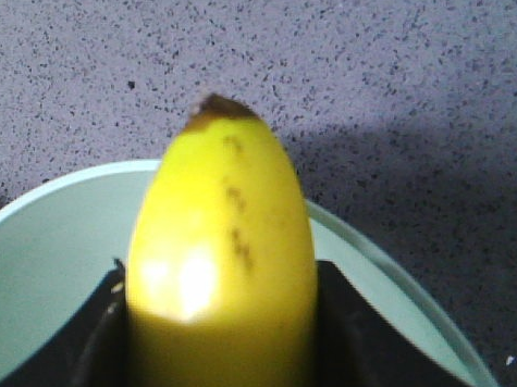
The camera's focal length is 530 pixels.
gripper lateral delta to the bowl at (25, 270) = Left 2.7 inches.
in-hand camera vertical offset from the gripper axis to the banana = Up 0.9 inches.
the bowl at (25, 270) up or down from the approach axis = Down.
